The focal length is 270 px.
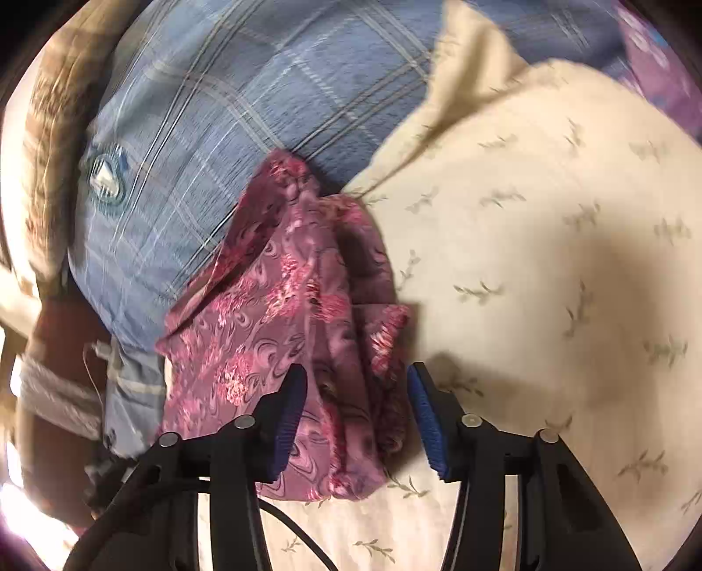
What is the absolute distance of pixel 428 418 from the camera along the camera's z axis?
0.086 m

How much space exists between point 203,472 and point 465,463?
78mm

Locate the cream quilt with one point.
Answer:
[548, 264]

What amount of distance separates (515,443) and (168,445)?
0.352 feet

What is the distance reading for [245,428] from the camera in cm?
7.1

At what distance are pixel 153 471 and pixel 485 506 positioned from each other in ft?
0.286

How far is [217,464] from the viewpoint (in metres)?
0.054

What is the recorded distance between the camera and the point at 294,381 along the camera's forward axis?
4.04 inches

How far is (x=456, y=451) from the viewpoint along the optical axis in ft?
0.217

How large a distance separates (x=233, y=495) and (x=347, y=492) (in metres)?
0.075

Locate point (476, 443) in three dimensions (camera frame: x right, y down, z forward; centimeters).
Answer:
(3.5, 4.2, 6.3)

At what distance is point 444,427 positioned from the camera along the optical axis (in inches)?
2.94

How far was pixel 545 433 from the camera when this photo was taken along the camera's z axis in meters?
0.060

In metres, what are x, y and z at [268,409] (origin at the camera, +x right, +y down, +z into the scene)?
(-0.028, 0.038, 0.083)

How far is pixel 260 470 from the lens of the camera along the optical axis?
0.205 ft
